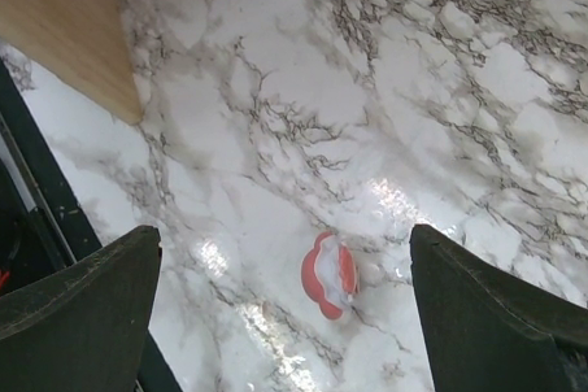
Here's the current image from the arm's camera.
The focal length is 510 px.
**Say whether the arm needs to shift left or right to align with the pink toy at x=330, y=274.**
Right

**In gripper-forward terms, how far away is the pink toy at x=330, y=274 from the tips (millimeters)?**
83 mm

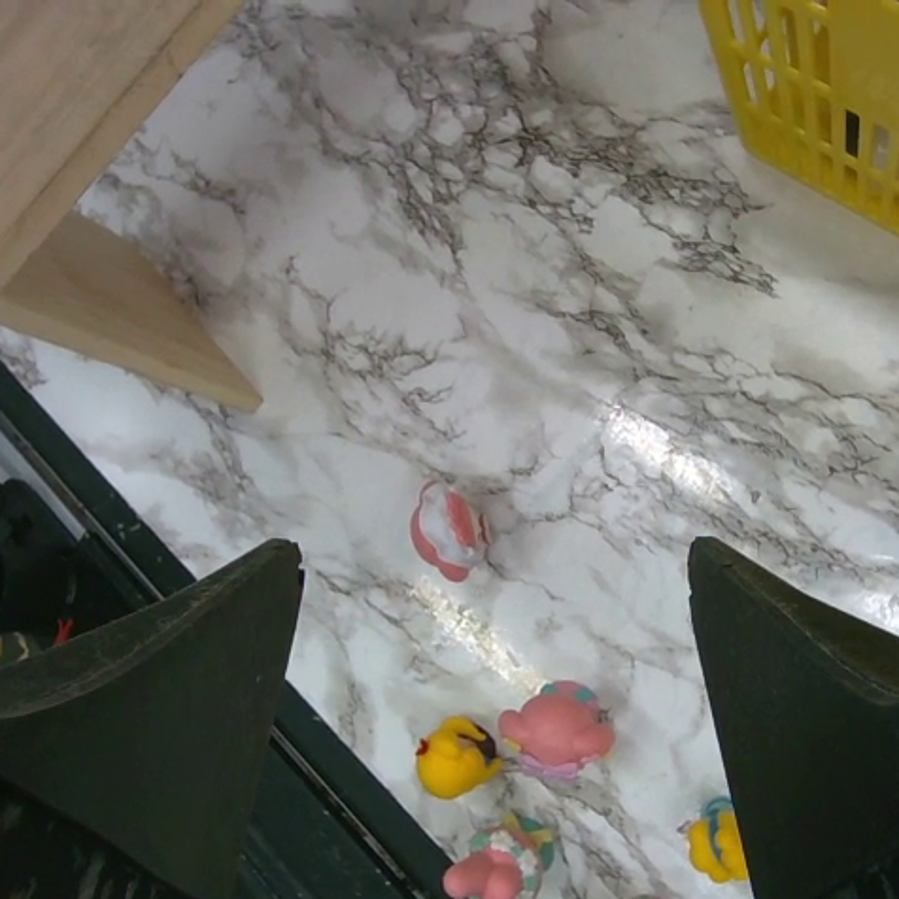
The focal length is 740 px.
**Say whether the arm needs to shift left or right to align with the pink toy at x=559, y=731.**
Right

**In gripper-forward terms, how far away is the yellow-haired figurine at x=459, y=760 from the tips (millimeters)?**
48 mm

